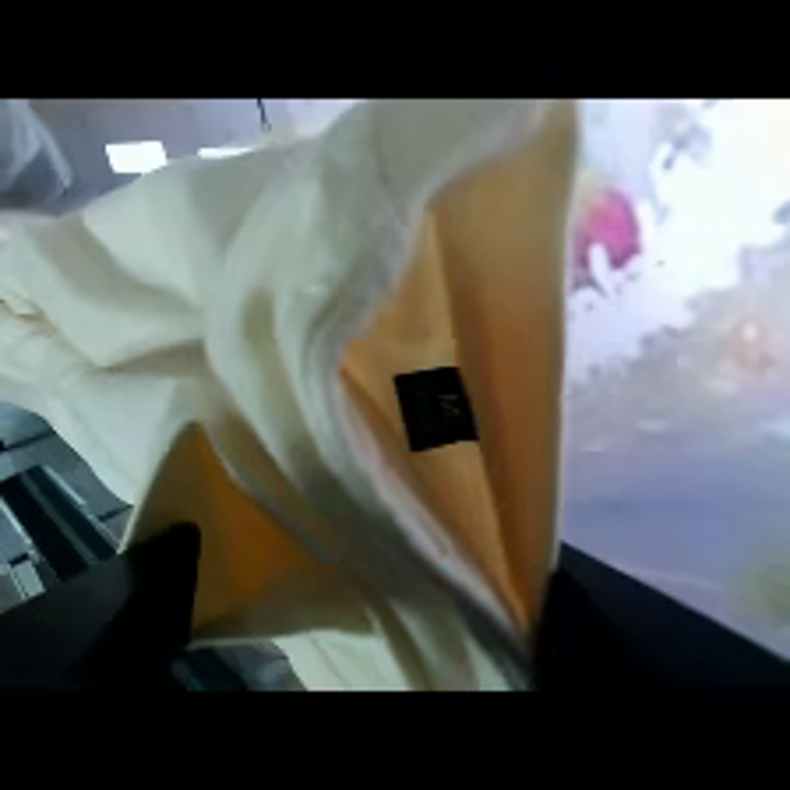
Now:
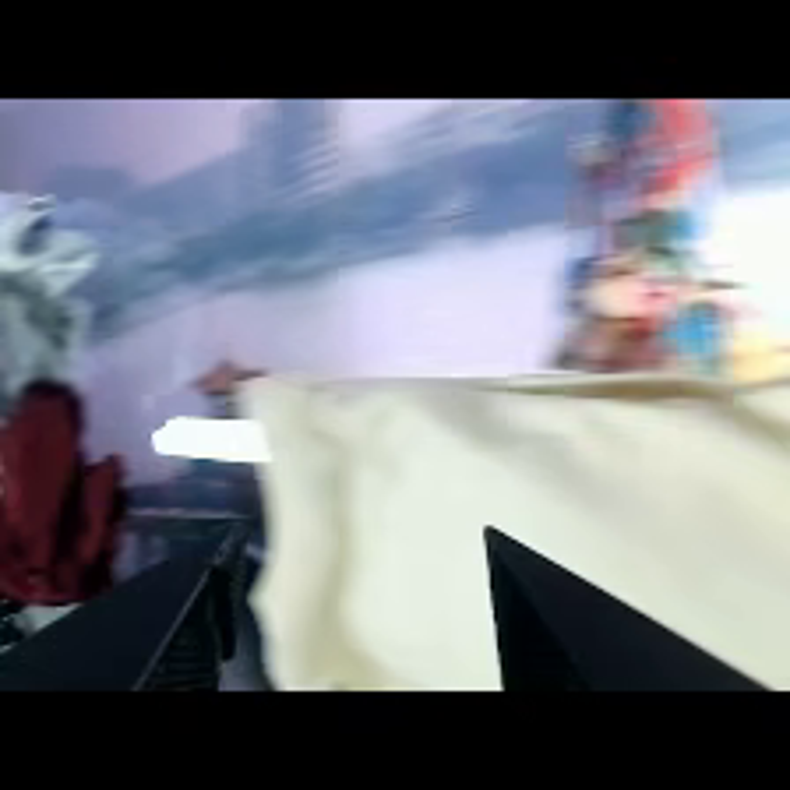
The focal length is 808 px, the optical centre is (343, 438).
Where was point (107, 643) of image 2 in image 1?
on the gripper
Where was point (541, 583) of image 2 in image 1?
on the gripper
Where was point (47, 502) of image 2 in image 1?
out of view
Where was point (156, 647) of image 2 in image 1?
on the gripper
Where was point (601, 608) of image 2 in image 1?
on the gripper
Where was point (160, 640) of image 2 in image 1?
on the gripper
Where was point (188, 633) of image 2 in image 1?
on the gripper
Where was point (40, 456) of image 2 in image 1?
out of view
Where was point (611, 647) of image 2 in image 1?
on the gripper
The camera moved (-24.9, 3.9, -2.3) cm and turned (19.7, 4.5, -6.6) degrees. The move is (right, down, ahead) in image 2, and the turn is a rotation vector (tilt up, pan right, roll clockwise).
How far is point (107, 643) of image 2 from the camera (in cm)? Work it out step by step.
Same point in image 1: it moves with the camera, so can't triangulate
Depth: about 11.0 cm
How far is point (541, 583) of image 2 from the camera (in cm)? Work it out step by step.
Same point in image 1: it moves with the camera, so can't triangulate
Depth: about 13.4 cm
